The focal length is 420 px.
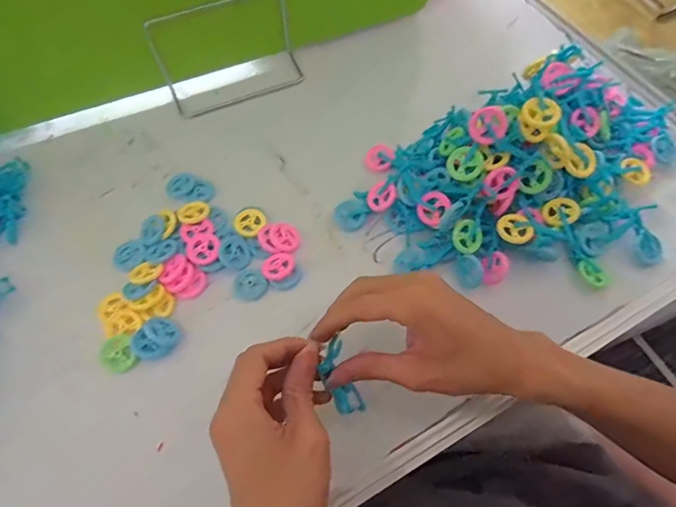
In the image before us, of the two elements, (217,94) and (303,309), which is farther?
(217,94)

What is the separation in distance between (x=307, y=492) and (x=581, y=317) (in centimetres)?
28.6

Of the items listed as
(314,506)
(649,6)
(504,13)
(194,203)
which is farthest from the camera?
(649,6)

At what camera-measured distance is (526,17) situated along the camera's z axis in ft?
1.762

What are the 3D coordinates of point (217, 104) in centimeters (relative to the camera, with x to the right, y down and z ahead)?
(-13.6, -16.8, 47.9)

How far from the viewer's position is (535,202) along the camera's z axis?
1.259 feet

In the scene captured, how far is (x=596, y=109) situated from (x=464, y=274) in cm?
21.1

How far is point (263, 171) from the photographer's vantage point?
43.6 centimetres

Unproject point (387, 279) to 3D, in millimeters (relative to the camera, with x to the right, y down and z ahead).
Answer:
(34, 18, 286)

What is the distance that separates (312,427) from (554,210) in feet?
0.945

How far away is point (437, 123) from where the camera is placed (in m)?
0.443

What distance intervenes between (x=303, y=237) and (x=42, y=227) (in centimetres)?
25.3

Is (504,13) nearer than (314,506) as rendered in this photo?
No

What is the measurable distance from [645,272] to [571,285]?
72 millimetres

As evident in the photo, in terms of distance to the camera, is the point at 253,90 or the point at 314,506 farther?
the point at 253,90

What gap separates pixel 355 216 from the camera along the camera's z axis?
0.408 m

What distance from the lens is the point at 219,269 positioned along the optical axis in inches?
15.01

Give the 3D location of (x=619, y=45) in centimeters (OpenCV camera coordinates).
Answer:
(62.8, -46.4, 94.7)

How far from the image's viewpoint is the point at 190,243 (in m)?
0.388

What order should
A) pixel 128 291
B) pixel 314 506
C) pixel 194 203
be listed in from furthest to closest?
pixel 194 203
pixel 128 291
pixel 314 506

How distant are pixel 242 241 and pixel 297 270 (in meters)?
0.058

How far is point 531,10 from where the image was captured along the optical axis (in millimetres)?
543

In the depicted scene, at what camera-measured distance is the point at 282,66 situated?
1.636 ft
